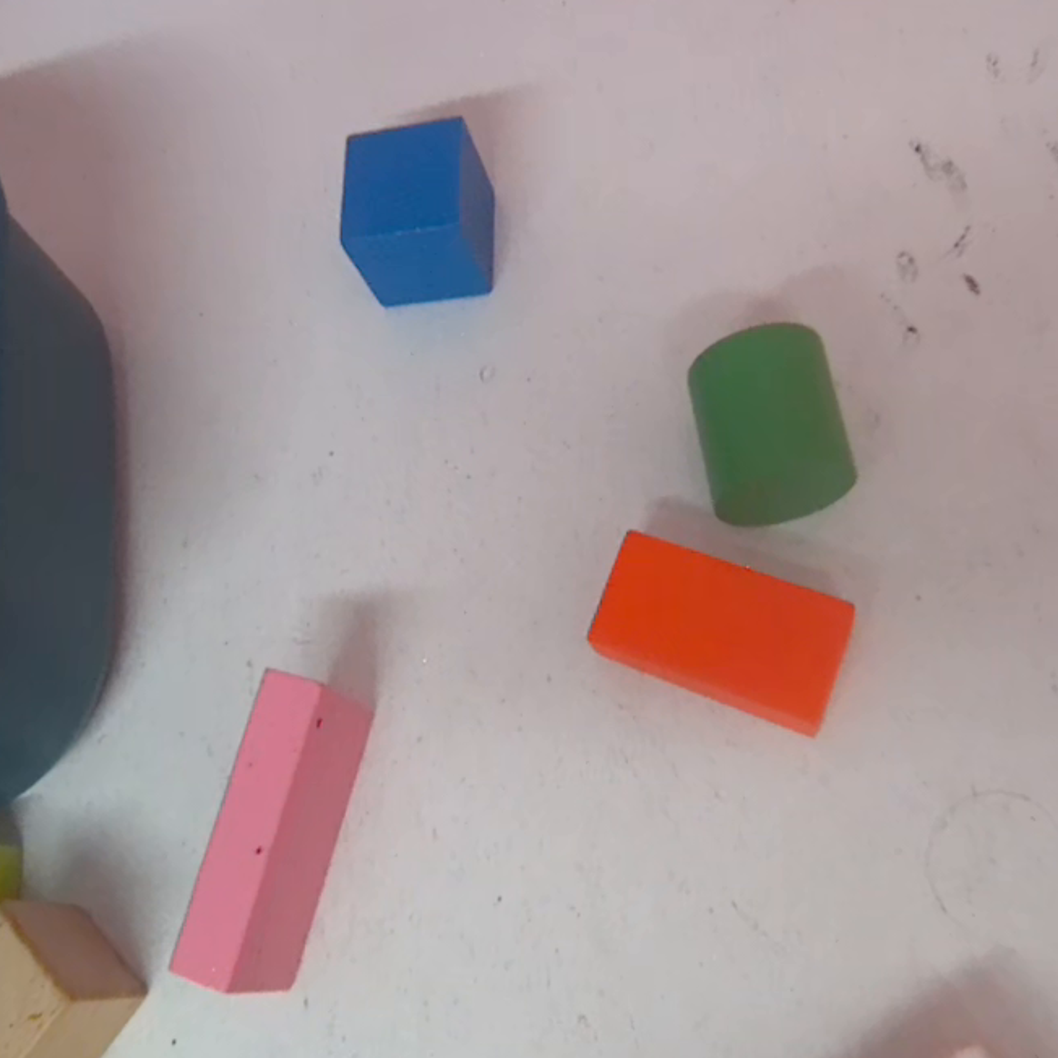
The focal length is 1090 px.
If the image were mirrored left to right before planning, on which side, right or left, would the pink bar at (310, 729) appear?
right

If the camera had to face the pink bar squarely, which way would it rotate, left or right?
left

